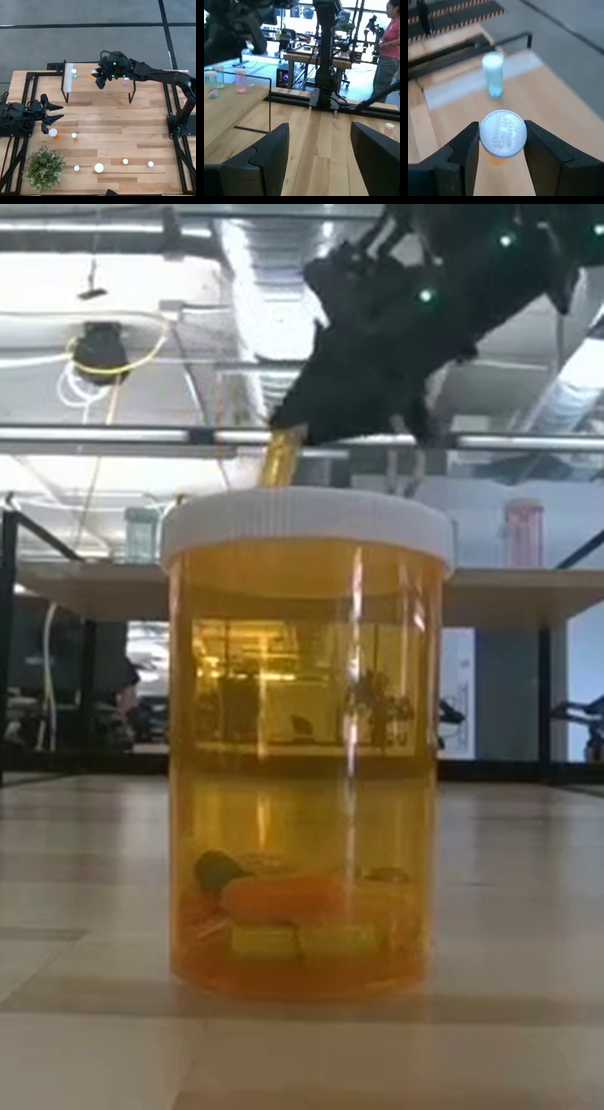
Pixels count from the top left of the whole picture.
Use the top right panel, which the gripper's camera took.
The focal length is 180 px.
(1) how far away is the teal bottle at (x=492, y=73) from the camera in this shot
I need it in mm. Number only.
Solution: 220
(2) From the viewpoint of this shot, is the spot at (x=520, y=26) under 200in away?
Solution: Yes.
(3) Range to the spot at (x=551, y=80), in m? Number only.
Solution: 0.278
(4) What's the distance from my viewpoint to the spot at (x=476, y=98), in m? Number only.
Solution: 0.257
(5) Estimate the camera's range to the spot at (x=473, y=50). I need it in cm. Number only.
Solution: 54.5
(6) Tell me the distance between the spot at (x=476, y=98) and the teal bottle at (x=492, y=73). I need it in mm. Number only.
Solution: 55
